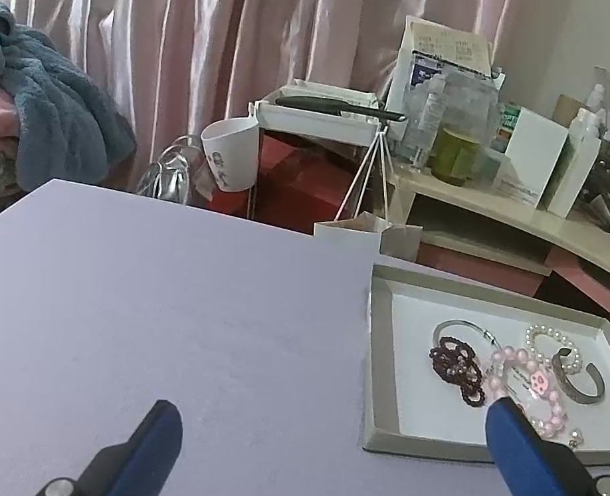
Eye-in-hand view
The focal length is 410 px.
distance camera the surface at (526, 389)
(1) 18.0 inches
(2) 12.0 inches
2
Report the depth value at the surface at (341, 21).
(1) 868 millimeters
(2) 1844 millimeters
1
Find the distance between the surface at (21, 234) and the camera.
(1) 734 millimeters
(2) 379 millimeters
2
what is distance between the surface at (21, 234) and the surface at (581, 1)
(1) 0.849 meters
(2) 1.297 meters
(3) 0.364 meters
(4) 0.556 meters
2
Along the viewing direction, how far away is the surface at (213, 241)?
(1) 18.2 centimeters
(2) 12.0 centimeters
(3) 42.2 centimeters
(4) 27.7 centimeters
3
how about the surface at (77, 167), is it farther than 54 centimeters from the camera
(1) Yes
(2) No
1
